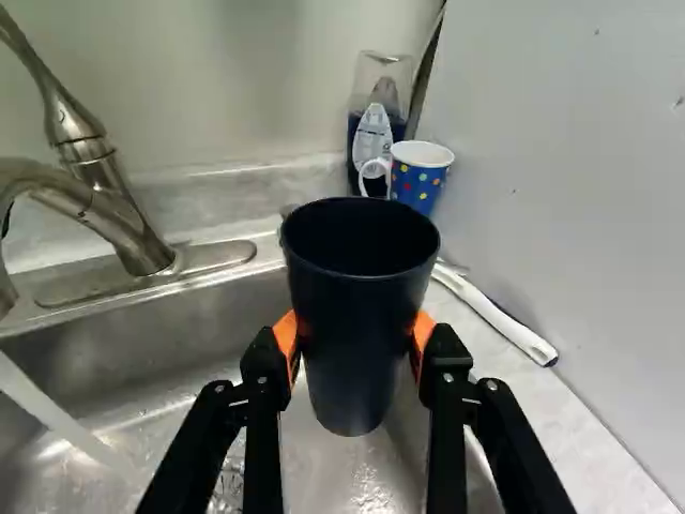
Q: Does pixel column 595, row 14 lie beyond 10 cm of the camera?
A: yes
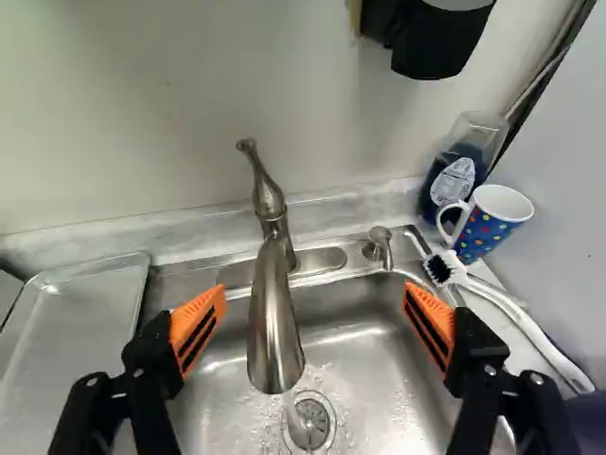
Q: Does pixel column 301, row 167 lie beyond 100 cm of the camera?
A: no
